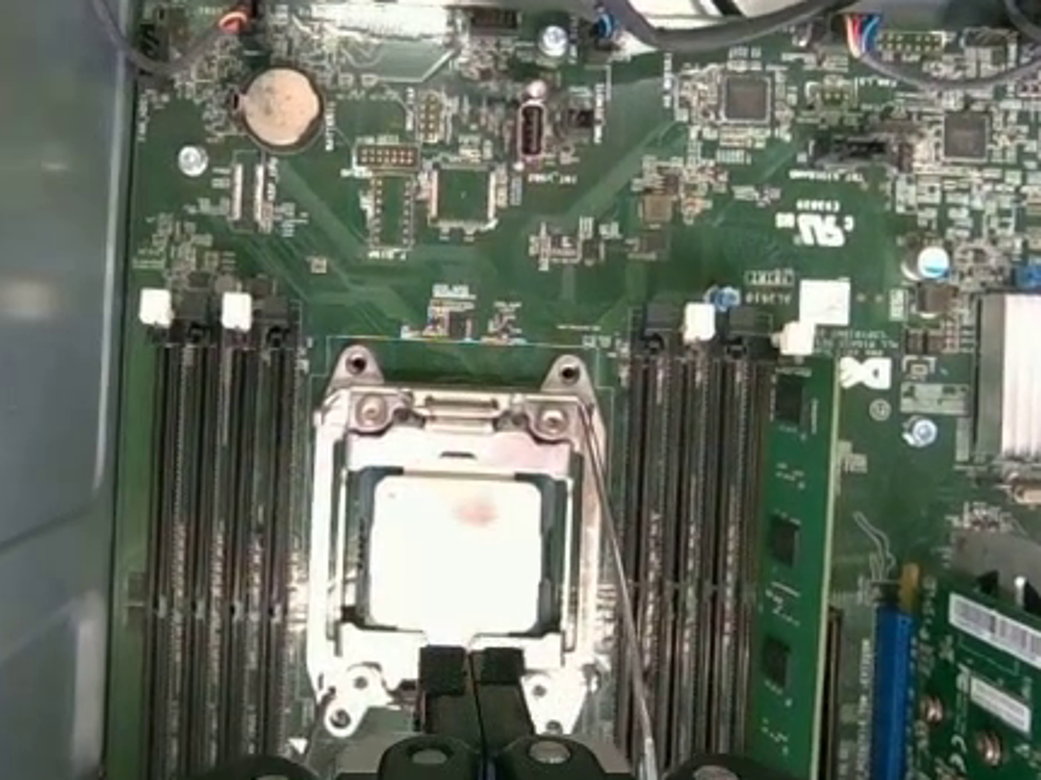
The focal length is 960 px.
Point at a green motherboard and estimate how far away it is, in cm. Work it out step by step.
Pixel: (737, 286)
Endpoints: (643, 750), (682, 58)
Apparent size = √((682 - 643)² + (750 - 58)²) = 693 px
Actual size ≈ 18.1 cm
Depth = focal length × actual size / apparent size = 960 × 18.1 / 693 = 25.1 cm
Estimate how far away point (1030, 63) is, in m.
0.241
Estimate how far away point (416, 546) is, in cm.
24.4
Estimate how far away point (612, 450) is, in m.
0.251
